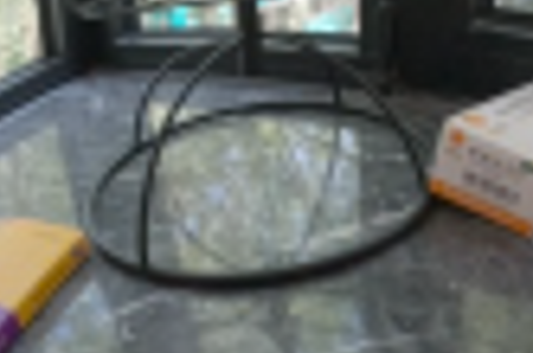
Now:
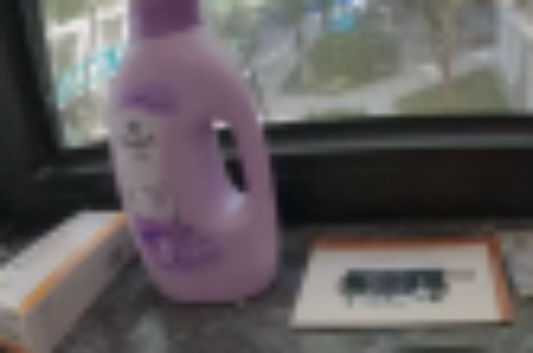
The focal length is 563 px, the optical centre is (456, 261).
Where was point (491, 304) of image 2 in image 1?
out of view
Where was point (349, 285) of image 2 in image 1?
out of view
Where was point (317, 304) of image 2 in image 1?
out of view
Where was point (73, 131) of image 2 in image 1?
out of view
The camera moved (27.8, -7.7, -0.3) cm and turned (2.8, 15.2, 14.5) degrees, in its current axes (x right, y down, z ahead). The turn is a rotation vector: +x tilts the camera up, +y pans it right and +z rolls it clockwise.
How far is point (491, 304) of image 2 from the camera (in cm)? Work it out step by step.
In image 1: out of view, so can't triangulate
Depth by eye ≈ 42.2 cm
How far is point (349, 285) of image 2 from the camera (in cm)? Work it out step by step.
In image 1: out of view, so can't triangulate
Depth by eye ≈ 44.1 cm
